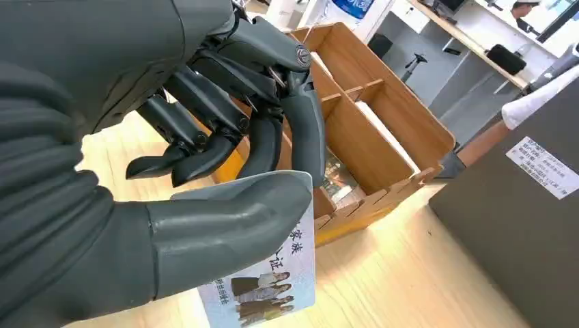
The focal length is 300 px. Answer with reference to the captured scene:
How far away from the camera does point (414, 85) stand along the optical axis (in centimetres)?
282.1
